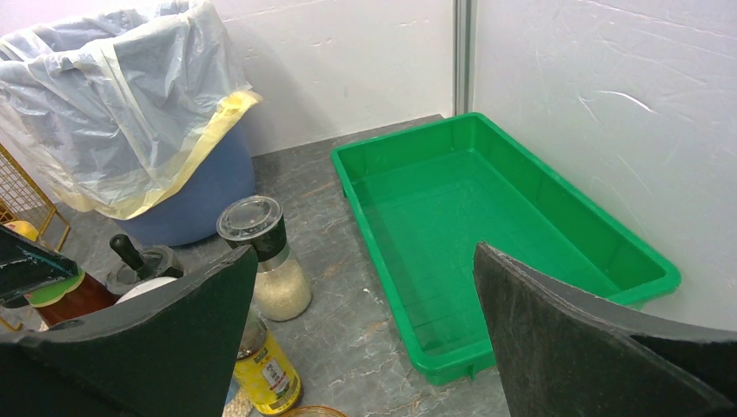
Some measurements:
> How far must the jaws travel forward to reach the level of the jar at (252, 226) (centimeters)? Just the number.
12.3
> From the wrist camera view, is the small bottle at (264, 373) on the gripper's left side? Yes or no?
Yes
> Measured only along the gripper's pointing direction, how far away from the fingertips is the green tray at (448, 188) (centimeters)? Just the number.
29.0
> How far is the jar at (252, 226) displaced sideways from the gripper fingers (centimeters)? Just the number. Use signs: + is right.
-10.2
> Depth estimate for the small bottle at (264, 373), please. Answer in centimeters. Just the number.
29.0
